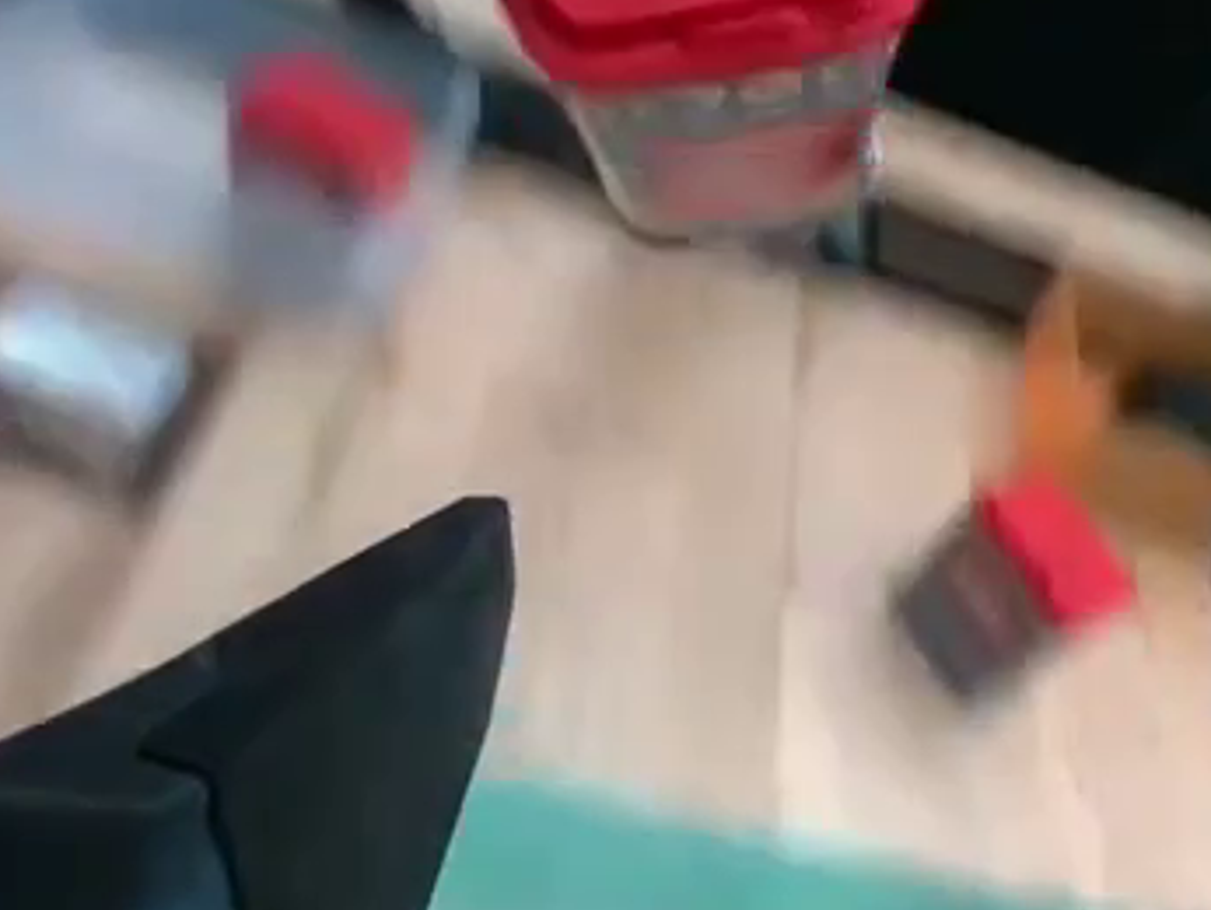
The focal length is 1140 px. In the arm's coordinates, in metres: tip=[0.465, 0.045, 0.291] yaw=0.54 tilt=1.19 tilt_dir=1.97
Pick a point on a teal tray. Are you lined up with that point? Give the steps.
Teal tray: pixel (593, 890)
Where the gripper would land, going straight down: below the image
Gap right in the image ≈ 0.033 m
Gap up in the image ≈ 0.070 m
Image right, in the arm's axes = (cos(yaw), sin(yaw)) = (cos(0.54), sin(0.54)) = (0.858, 0.514)
Image up, in the arm's axes = (-sin(yaw), cos(yaw)) = (-0.514, 0.858)
Move = gap right · image right + gap up · image up = 0.033 · (0.858, 0.514) + 0.070 · (-0.514, 0.858) = (-0.008, 0.077) m
Target = tip + move = (0.465, 0.045) + (-0.008, 0.077) = (0.457, 0.122) m
Length of the move = √((-0.008)² + 0.077²) = 0.077 m
Lined up (within 0.02 m)? 0.077 ≥ 0.02, so no
